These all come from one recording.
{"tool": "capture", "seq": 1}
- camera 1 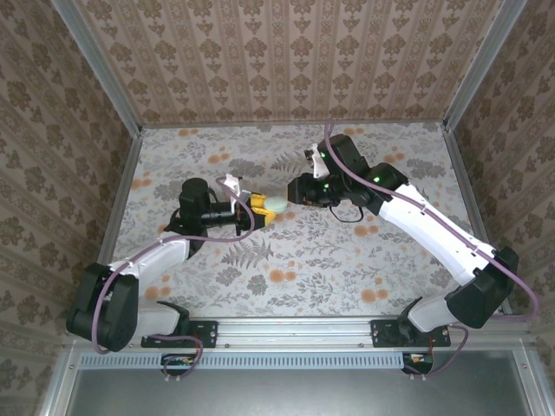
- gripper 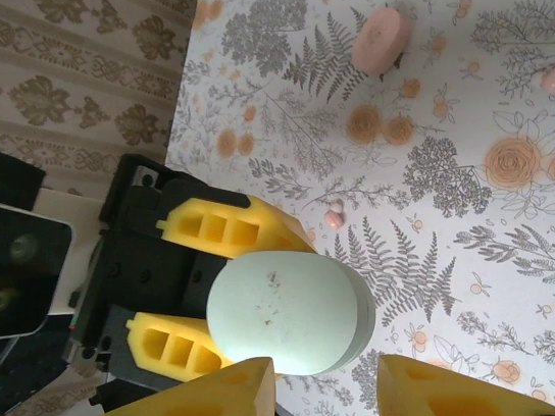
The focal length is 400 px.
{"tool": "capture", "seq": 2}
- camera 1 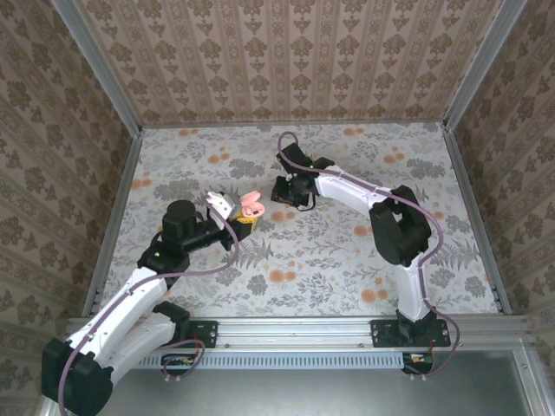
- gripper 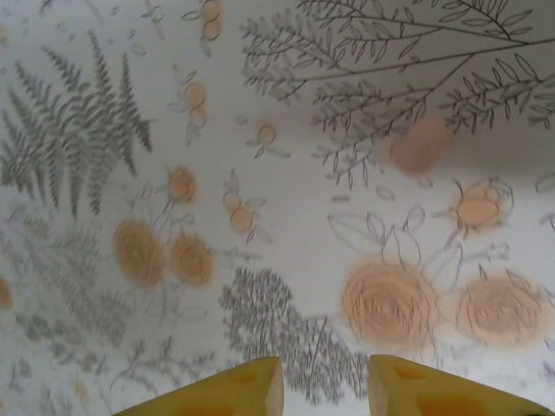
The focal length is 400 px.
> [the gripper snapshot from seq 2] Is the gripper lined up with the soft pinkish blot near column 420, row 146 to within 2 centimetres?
no
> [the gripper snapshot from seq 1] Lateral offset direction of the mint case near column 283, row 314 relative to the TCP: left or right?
left
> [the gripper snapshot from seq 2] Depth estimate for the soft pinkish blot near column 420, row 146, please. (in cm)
About 14.3 centimetres.
